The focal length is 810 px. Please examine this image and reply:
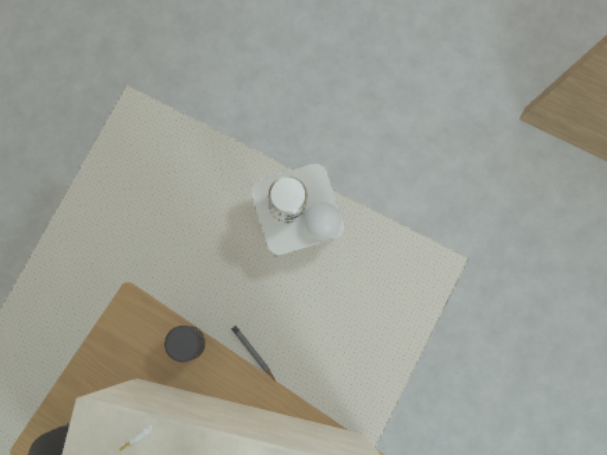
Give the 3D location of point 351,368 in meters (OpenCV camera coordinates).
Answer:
(0.091, 0.271, 1.591)

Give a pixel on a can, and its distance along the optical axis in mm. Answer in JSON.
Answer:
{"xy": [287, 199], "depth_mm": 1365}

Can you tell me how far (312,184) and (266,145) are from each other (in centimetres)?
101.0

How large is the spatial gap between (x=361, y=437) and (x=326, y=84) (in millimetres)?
1306

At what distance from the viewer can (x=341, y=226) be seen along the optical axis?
1486 mm

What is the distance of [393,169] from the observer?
2.486m

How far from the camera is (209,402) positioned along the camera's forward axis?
1.454m

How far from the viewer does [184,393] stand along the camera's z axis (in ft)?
4.974

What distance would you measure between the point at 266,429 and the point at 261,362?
0.306 metres

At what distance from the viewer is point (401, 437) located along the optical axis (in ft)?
7.827

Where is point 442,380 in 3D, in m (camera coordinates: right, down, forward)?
(0.398, 0.443, 2.411)

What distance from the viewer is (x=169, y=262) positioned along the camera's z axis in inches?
63.13

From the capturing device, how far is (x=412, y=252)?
1.624 m

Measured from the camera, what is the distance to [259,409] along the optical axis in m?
1.551
